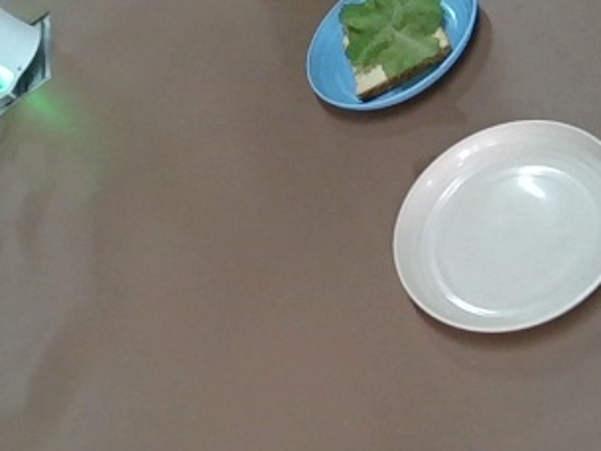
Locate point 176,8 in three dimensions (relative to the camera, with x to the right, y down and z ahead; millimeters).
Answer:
(-182, -318, 1130)

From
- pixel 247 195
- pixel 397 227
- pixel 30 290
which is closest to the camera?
pixel 397 227

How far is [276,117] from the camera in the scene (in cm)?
88.1

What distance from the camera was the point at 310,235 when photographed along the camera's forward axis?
0.762 meters

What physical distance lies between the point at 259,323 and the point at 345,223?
0.422 ft

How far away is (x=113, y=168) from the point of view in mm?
1006

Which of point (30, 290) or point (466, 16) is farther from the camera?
point (30, 290)

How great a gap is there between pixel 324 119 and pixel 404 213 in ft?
0.641

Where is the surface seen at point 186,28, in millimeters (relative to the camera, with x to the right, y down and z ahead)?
(-161, -278, 1088)

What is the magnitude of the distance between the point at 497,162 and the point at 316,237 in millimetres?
191

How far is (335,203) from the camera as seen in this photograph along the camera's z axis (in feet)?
2.505

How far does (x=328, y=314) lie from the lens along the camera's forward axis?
0.699 meters

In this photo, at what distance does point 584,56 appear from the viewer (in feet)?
2.283

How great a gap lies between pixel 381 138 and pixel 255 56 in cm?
26.5

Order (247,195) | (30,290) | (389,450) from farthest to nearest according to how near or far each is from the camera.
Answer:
1. (30,290)
2. (247,195)
3. (389,450)

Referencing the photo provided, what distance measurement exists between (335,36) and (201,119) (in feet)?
0.661

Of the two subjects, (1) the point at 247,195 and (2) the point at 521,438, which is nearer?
(2) the point at 521,438

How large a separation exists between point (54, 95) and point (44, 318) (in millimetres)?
425

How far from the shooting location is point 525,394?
56.4 cm

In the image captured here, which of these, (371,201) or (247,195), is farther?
(247,195)

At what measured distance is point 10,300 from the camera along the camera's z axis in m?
0.976

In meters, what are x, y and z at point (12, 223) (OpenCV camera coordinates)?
(-0.402, -0.002, 1.069)

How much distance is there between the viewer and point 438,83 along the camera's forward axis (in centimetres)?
77.6
